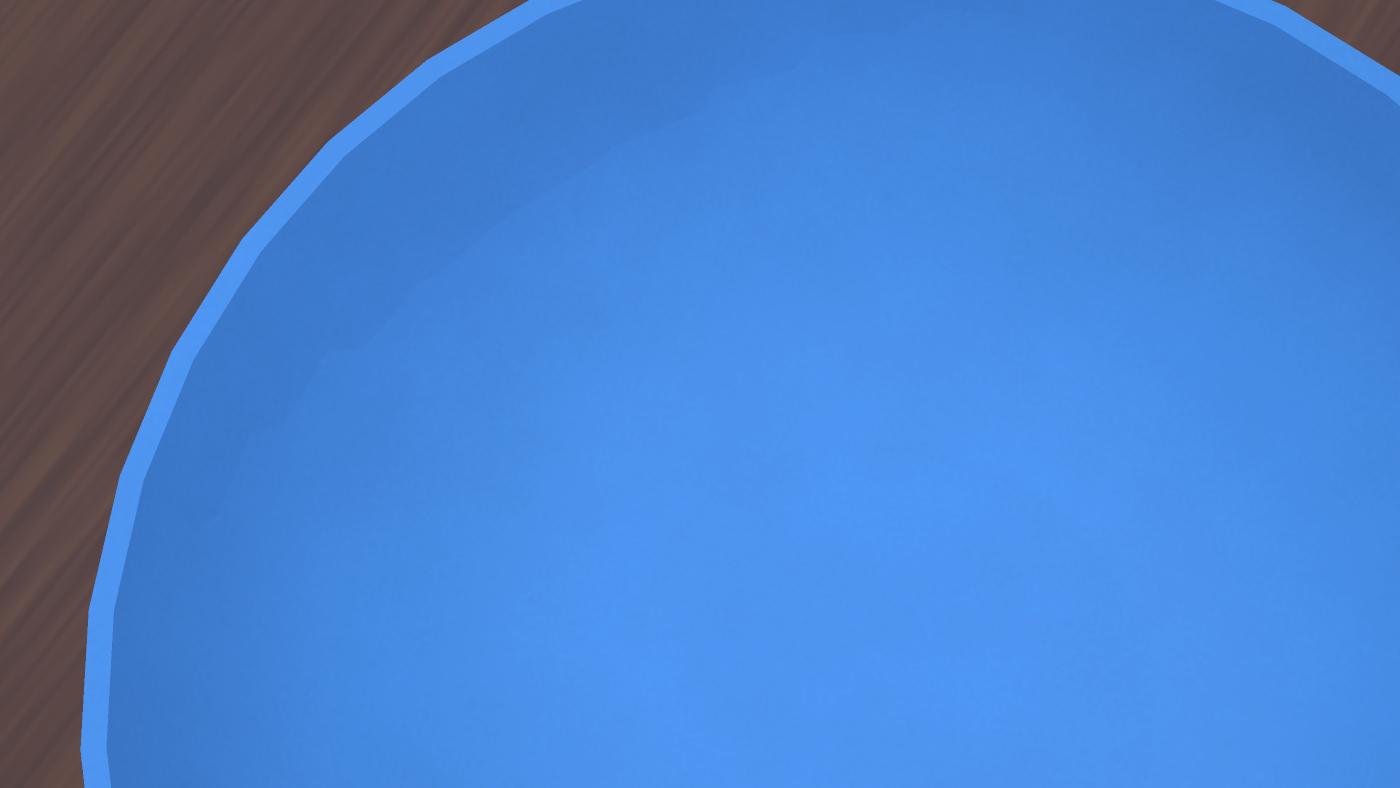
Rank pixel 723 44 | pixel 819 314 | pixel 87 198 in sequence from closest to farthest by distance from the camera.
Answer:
pixel 723 44, pixel 819 314, pixel 87 198

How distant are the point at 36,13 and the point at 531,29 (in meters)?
0.111

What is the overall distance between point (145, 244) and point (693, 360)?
9.0cm

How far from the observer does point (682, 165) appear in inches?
10.46

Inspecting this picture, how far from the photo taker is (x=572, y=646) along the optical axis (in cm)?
26.9

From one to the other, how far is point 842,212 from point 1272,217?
0.192 feet

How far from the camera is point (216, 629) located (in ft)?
0.785

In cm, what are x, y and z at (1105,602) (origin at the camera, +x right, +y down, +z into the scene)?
(5.6, 2.9, 26.7)

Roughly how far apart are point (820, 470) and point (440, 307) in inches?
2.33

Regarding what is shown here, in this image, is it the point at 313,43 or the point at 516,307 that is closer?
the point at 516,307

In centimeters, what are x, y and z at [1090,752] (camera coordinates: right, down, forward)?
(5.3, 4.9, 26.1)

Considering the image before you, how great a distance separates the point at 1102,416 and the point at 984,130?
1.74 inches

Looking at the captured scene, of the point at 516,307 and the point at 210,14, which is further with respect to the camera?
the point at 210,14

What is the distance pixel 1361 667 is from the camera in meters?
0.253

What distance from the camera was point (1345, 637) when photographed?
0.255m

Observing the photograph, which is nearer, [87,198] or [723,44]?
[723,44]

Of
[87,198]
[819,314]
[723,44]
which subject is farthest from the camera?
[87,198]

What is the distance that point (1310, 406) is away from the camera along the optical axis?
0.845 ft

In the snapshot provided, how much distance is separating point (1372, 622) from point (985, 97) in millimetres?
87

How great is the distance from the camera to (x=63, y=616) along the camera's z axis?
0.922 ft

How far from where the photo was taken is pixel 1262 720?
25.9cm

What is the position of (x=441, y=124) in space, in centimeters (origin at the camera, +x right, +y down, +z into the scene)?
(-3.3, -3.5, 24.6)

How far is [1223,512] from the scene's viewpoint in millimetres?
266
